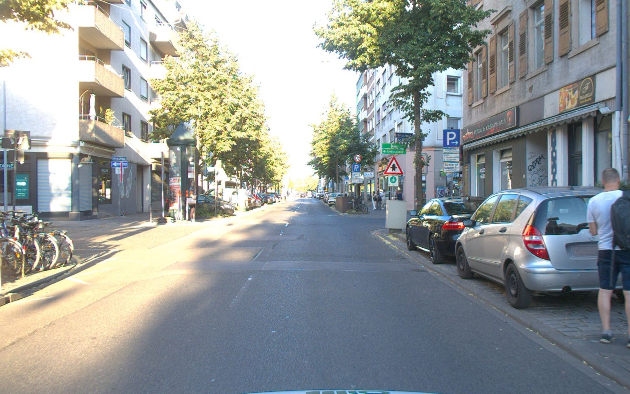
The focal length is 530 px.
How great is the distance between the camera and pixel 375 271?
11.0 m

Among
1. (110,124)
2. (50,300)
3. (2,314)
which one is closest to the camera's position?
(2,314)

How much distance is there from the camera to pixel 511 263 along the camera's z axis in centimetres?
763

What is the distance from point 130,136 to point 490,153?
2481cm

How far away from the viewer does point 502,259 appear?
783 centimetres

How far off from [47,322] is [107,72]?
25862 mm

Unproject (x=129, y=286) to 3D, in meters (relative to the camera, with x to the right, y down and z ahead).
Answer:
(-3.28, 1.52, 9.12)

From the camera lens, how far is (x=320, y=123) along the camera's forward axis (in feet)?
222

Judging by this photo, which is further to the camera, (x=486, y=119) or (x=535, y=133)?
(x=486, y=119)

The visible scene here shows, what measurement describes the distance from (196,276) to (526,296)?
5.97m

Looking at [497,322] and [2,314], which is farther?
[2,314]

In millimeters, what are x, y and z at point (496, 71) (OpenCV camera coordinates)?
(6726, -4437, 20243)

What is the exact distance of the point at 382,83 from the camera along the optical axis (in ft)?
168

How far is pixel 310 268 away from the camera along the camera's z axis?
431 inches

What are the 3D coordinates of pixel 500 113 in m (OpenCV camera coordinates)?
(6.71, -2.85, 19.67)

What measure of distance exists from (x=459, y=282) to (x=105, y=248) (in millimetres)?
10884

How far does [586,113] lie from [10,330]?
42.8ft

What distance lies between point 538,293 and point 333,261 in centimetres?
562

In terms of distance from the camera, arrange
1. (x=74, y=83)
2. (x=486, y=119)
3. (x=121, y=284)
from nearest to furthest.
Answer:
(x=121, y=284) < (x=486, y=119) < (x=74, y=83)

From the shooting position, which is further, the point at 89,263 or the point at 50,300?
the point at 89,263

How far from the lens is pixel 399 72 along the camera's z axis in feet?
62.0

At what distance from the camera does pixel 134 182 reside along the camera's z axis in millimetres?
36695

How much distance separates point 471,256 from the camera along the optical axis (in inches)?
372
